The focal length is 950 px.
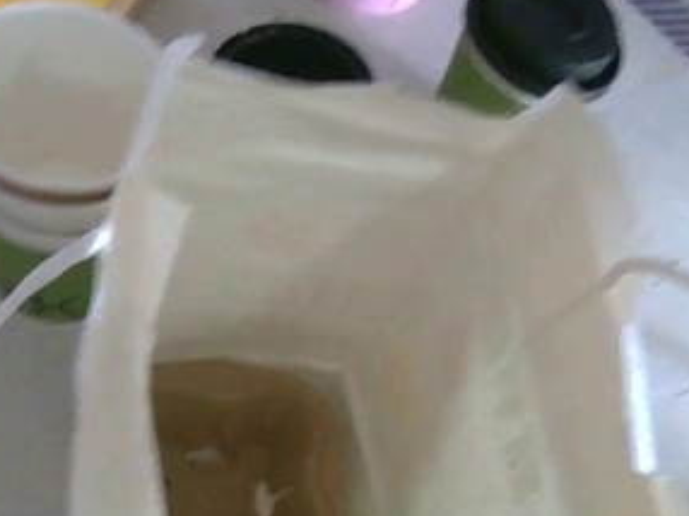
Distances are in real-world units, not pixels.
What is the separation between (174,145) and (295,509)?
0.210 metres

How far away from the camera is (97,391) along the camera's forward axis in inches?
7.64

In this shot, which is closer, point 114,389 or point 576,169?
point 114,389

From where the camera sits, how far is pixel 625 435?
0.767ft

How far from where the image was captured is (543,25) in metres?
0.492

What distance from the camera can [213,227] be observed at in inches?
12.97

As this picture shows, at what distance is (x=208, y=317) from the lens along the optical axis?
391 mm

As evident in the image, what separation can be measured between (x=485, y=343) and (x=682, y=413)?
283mm

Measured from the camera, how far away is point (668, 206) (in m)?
0.625

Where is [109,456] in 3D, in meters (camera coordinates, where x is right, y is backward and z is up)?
(-0.048, -0.194, -0.041)

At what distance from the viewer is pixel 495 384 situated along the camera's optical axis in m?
0.307

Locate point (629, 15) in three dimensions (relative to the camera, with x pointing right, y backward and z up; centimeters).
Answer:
(21.0, -70.9, 17.7)

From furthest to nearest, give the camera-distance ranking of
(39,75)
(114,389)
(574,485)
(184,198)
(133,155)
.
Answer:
1. (39,75)
2. (184,198)
3. (574,485)
4. (133,155)
5. (114,389)

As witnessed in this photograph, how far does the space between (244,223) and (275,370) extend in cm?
13.0

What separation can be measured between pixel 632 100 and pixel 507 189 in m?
0.412

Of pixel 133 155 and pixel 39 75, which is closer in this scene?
pixel 133 155

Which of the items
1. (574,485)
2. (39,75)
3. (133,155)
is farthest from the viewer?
(39,75)

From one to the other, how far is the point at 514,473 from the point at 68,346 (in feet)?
0.844

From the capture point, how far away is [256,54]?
54.0cm

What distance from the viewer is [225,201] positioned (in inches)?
12.34

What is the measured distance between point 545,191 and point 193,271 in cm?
13.9

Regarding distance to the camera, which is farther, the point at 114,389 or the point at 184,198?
the point at 184,198

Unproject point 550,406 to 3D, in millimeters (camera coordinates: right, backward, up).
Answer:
(60, -272, -43)
